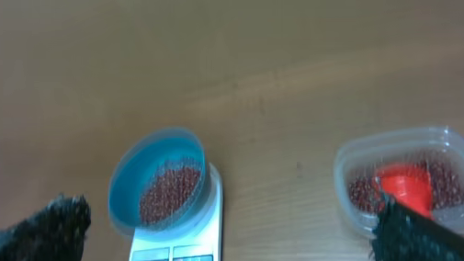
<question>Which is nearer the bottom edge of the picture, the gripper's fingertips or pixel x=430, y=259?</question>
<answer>Pixel x=430, y=259 is nearer the bottom of the picture than the gripper's fingertips.</answer>
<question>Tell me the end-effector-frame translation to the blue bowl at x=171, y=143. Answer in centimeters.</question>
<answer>Go 11.5 centimeters to the left, 20.7 centimeters down and 37.5 centimeters forward.</answer>
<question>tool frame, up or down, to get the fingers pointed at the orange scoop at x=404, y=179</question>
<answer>Shift down.</answer>
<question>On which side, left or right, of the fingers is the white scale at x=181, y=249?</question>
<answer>The answer is left.</answer>
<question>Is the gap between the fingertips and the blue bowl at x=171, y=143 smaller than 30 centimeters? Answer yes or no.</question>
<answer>No.</answer>
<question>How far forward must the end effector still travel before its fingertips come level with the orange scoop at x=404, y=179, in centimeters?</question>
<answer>22.8 centimeters more.</answer>
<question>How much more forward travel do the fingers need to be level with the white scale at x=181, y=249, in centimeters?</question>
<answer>It's 24.7 centimeters.</answer>
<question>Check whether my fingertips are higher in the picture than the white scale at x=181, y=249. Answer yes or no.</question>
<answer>Yes.</answer>
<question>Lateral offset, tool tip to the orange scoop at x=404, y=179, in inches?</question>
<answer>8.3 inches to the right, approximately.</answer>
